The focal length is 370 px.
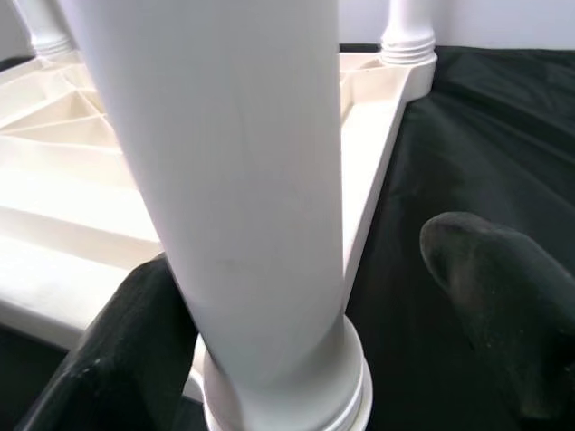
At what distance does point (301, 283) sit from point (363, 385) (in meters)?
0.040

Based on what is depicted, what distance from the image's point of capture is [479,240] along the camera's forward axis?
7.6 centimetres

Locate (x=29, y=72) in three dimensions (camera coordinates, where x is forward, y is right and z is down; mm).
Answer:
(373, -264, -146)

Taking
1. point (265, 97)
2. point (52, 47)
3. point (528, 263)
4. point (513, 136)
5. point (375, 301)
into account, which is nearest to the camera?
point (265, 97)

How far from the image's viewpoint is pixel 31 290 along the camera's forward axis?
148 mm

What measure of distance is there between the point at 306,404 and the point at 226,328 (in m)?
0.025

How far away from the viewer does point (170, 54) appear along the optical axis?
40 millimetres

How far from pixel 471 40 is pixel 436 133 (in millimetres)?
185

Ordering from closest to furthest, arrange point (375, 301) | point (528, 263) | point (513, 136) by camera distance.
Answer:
point (528, 263) → point (375, 301) → point (513, 136)

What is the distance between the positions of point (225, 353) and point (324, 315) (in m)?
0.020

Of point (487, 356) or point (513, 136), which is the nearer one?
point (487, 356)

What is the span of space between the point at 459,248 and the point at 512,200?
0.163m

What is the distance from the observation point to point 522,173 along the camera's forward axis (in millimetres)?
236

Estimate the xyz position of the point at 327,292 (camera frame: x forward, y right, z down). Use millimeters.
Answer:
(67, 7, 14)

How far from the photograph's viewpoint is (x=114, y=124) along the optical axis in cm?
5.3

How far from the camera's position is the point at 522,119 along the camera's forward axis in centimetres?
29.0

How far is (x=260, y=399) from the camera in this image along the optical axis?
0.243 feet

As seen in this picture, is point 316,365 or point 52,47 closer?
point 316,365

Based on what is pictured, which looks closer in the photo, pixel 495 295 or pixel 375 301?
pixel 495 295

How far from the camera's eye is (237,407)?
0.077 meters

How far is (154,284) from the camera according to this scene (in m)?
0.068

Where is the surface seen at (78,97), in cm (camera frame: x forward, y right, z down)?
(32.8, -18.8, -10.6)

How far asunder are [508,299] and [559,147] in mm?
256
